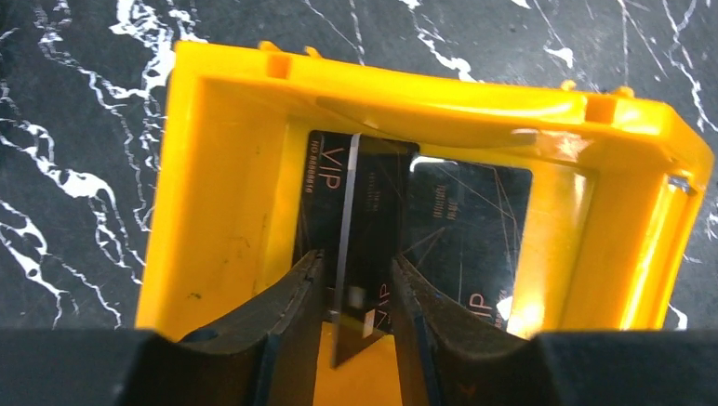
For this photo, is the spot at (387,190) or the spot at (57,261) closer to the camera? the spot at (387,190)
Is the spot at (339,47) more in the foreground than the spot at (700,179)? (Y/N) N
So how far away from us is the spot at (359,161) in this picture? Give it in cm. 13.5 cm
